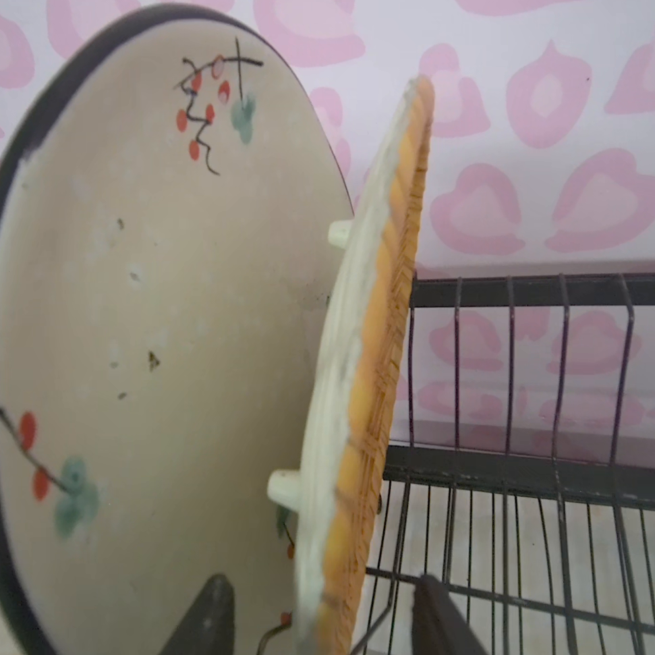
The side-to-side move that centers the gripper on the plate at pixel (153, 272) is 3.9 centimetres left.
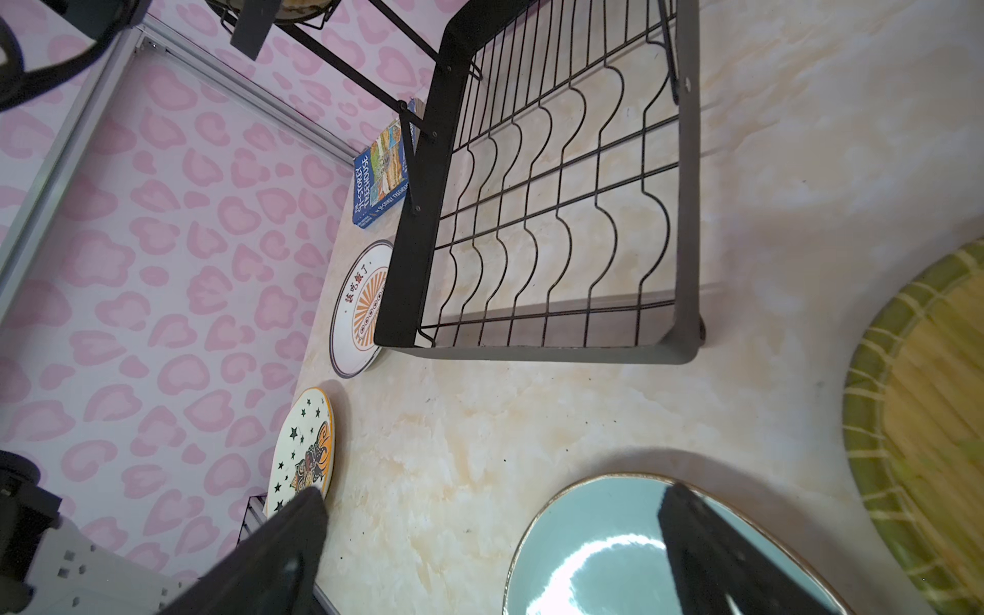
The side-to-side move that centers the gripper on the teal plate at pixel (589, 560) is 6.5 centimetres right.
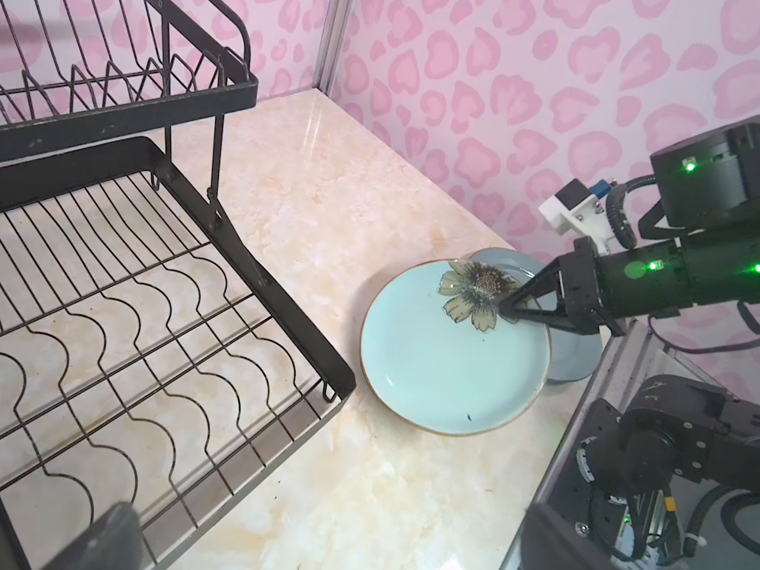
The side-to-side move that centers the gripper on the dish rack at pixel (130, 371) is 19.3 centimetres left.
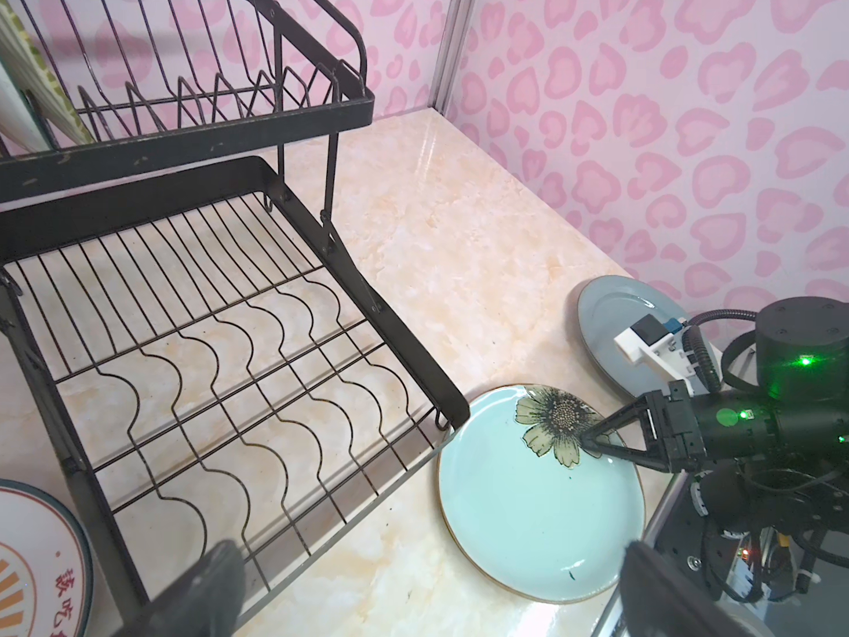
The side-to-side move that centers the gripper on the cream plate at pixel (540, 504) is 12.2 centimetres right.
